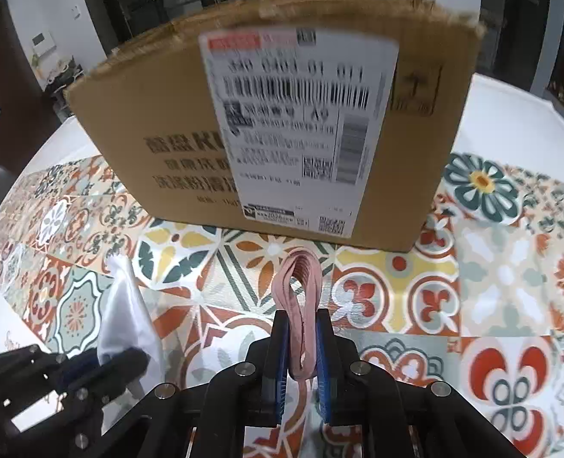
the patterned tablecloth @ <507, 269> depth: 14.4 cm
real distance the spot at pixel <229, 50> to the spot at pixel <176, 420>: 12.3 cm
